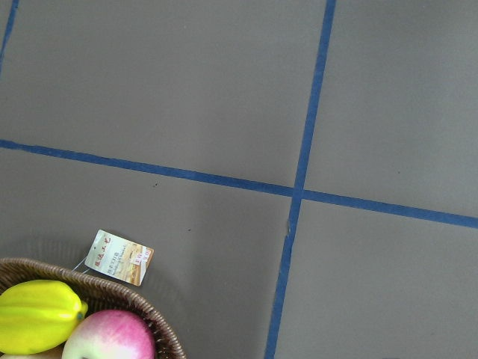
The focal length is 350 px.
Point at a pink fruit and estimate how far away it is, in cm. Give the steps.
Position in the image: (112, 333)
Endpoints: (72, 334), (151, 334)
Size in pixels = 151 − 72 = 79 px
Physical size ≈ 7.2 cm
Distance = focal length × physical size / size in pixels = 350 × 7.2 / 79 = 31.9 cm
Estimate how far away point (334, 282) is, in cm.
35.1
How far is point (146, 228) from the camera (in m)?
0.391
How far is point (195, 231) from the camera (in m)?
0.381
